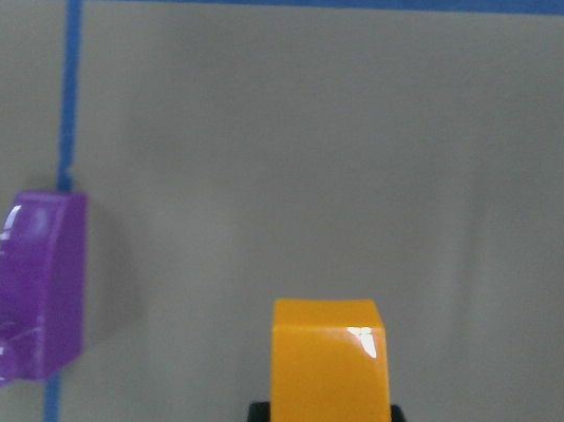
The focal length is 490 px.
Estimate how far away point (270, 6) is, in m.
0.261
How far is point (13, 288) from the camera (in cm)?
24.9
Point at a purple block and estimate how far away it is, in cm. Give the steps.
Pixel: (32, 340)
Edge pixels: (24, 378), (30, 192)
Span in pixels = √((30 − 24)² + (378 − 192)²) = 186 px
Actual span ≈ 9.5 cm
Depth = focal length × actual span ÷ span in pixels = 490 × 9.5 ÷ 186 = 25.0 cm
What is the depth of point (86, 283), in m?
0.282
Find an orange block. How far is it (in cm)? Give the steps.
Pixel: (330, 350)
Edge pixels: (271, 360), (387, 360)
Span in pixels = 387 − 271 = 116 px
Actual span ≈ 3.1 cm
Depth = focal length × actual span ÷ span in pixels = 490 × 3.1 ÷ 116 = 13.1 cm
